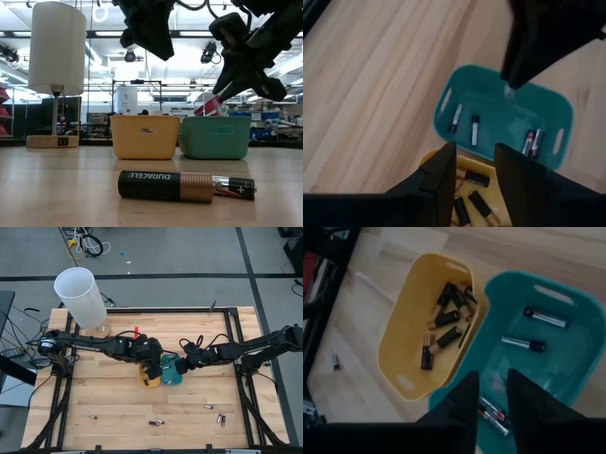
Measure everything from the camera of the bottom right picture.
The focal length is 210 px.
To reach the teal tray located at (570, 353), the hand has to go right.
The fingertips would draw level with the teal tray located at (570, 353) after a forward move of 70 mm.
